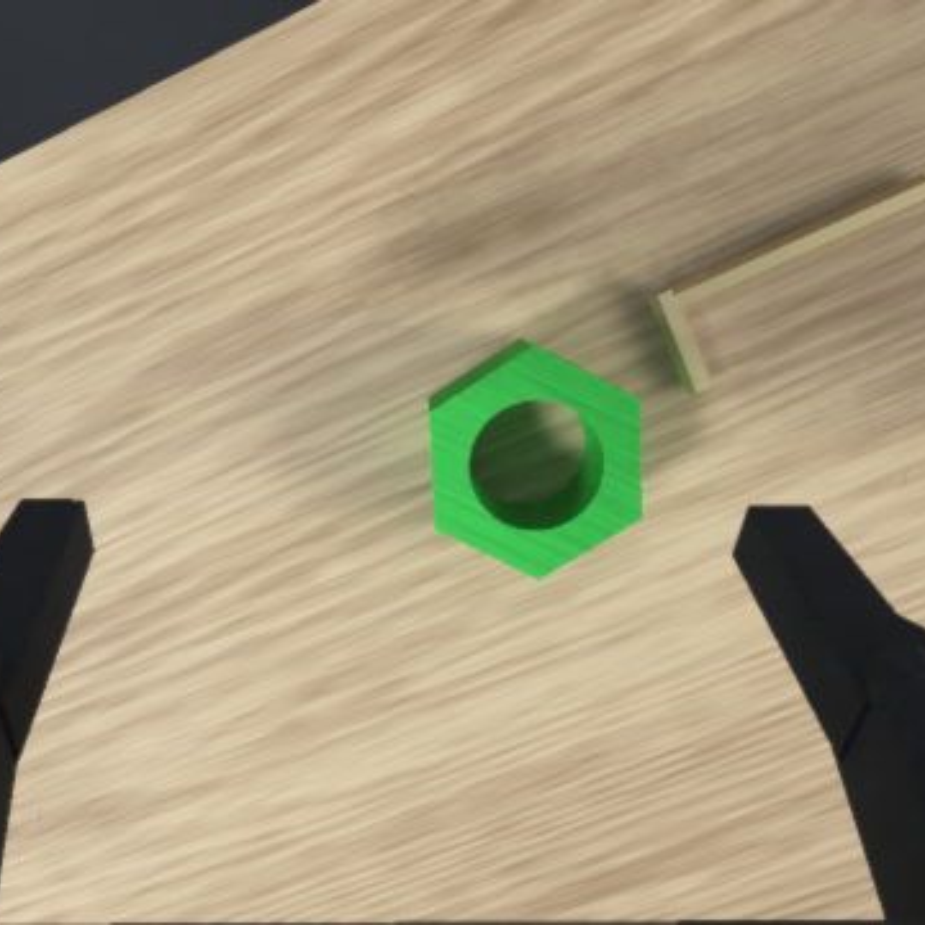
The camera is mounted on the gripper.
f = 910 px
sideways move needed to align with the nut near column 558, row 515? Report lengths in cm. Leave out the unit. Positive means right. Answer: +3.0
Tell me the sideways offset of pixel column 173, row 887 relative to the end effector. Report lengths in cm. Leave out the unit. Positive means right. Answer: -5.3
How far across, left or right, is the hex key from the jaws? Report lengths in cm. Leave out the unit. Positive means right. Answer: +7.0
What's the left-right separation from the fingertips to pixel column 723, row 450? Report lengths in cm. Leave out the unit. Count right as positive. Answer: +6.6
